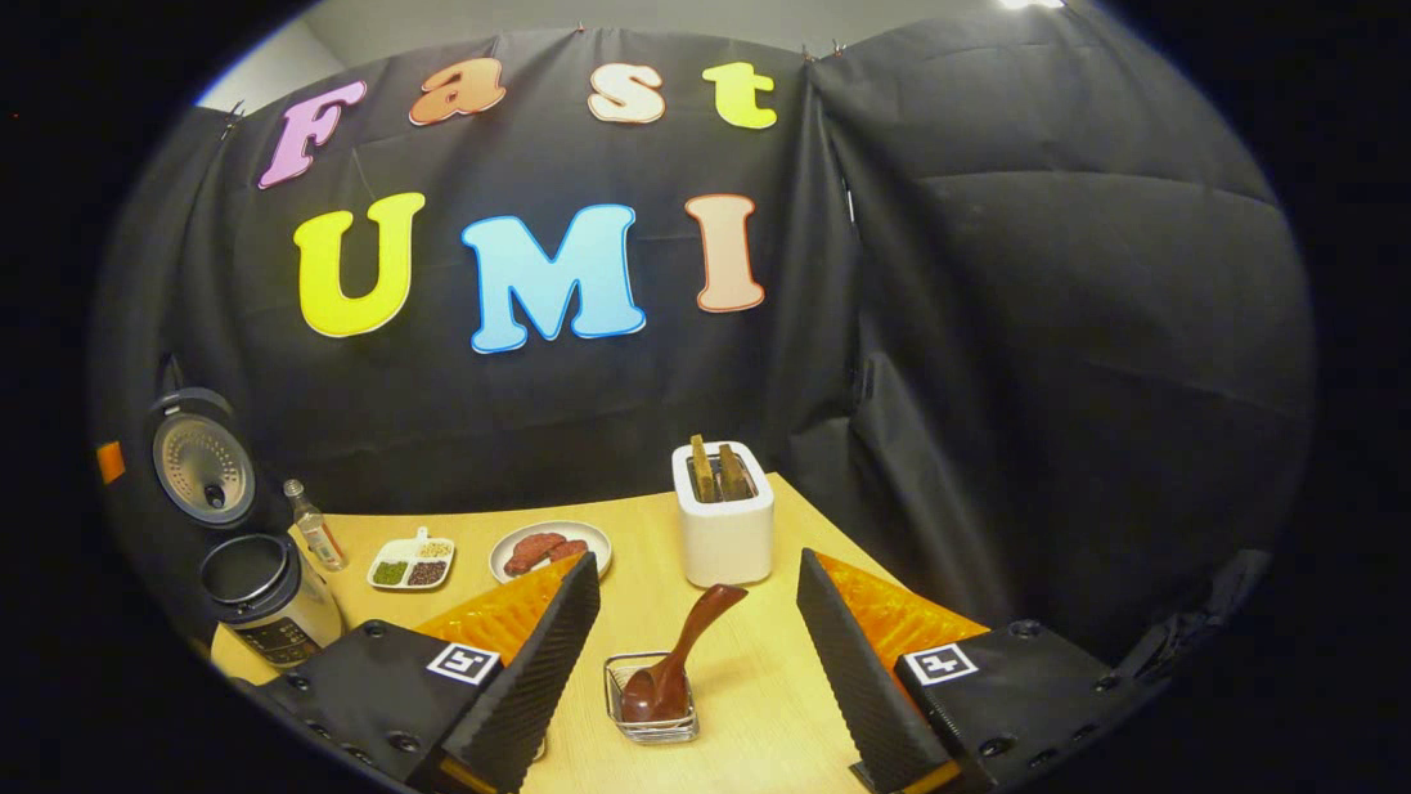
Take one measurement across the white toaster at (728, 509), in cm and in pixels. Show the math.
Physical size ~ 12.1 cm
Opposite edges: (679, 513), (774, 507)
Size in the image = sqrt((774 - 679)**2 + (513 - 507)**2) = 95 px
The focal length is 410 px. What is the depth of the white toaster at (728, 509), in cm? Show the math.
Depth = focal length * physical size / size in the image = 410 * 12.1 / 95 = 52.2 cm
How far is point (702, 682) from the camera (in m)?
0.354
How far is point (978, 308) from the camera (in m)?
0.715
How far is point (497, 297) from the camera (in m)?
0.755
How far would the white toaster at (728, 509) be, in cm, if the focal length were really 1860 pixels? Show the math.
Depth = focal length * physical size / size in the image = 1860 * 12.1 / 95 = 236.9 cm
